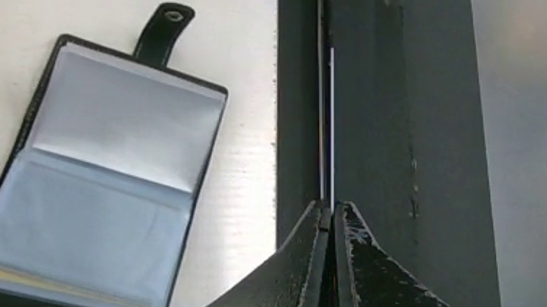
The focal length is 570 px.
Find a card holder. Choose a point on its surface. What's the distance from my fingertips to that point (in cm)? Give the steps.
Where the fingertips would meet: pixel (330, 213), depth ~ 14.9 cm
Card holder: pixel (83, 226), depth ~ 30.1 cm
Forward = object depth - fingertip depth = 30.1 - 14.9 = 15.2 cm
Right of the fingertips ~ -13.3 cm
Down from the fingertips ~ 2.5 cm
Total distance = sqrt(forward**2 + right**2 + down**2) = sqrt(15.2**2 + (-13.3)**2 + 2.5**2) = 20.4 cm
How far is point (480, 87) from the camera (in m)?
0.46
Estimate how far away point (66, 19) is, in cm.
33.8
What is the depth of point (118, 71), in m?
0.32
